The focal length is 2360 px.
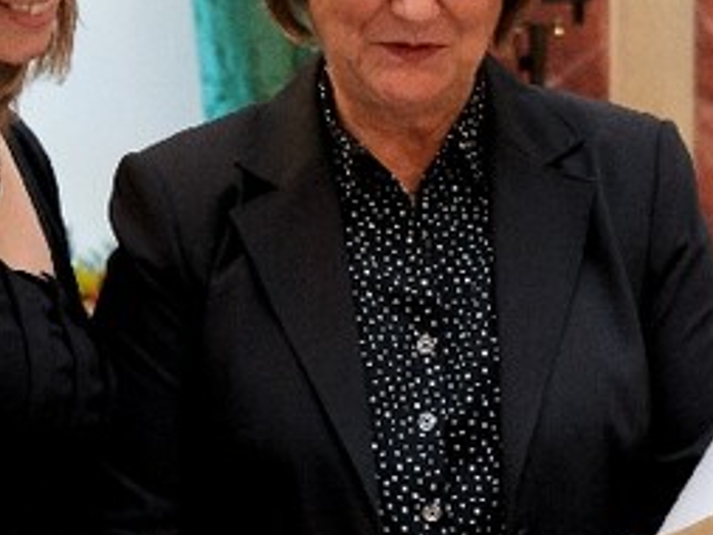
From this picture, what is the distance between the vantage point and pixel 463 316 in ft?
6.12

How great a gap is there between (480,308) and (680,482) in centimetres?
21

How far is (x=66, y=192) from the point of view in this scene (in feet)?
16.1

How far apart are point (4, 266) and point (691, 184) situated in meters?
0.60

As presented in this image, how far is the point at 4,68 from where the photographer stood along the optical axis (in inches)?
73.4

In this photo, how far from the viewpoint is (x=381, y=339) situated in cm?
186

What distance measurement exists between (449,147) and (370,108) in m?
0.08

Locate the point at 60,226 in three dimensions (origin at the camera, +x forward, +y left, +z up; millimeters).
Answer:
(1904, 232, 31)

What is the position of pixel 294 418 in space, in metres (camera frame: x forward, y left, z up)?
(1.82, 0.05, -0.12)

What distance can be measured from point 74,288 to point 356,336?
22cm

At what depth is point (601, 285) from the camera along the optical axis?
74.2 inches

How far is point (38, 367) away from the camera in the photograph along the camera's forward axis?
5.55ft

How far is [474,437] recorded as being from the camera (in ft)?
6.01

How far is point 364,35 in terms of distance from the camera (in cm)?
186

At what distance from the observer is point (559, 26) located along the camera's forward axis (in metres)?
6.04

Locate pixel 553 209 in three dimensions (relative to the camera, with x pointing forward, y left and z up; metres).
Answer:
(1.89, -0.16, 0.05)
